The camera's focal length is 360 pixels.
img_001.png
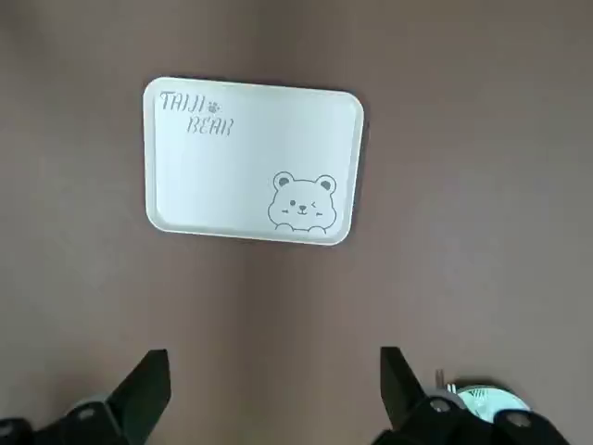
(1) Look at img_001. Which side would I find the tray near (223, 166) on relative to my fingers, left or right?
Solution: left
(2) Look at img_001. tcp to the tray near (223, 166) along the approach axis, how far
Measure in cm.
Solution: 38.7
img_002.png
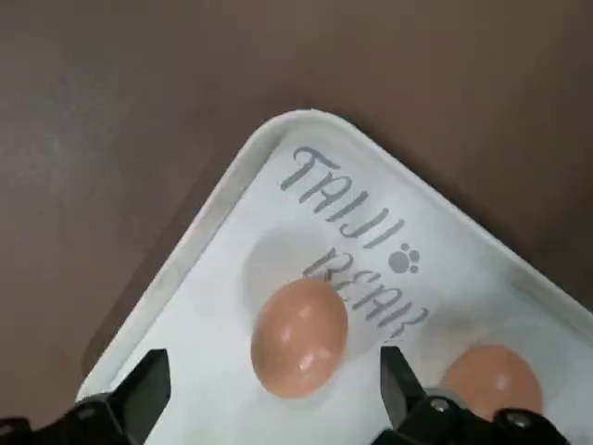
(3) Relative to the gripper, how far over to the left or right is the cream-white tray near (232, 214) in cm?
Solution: 2.4 to the left
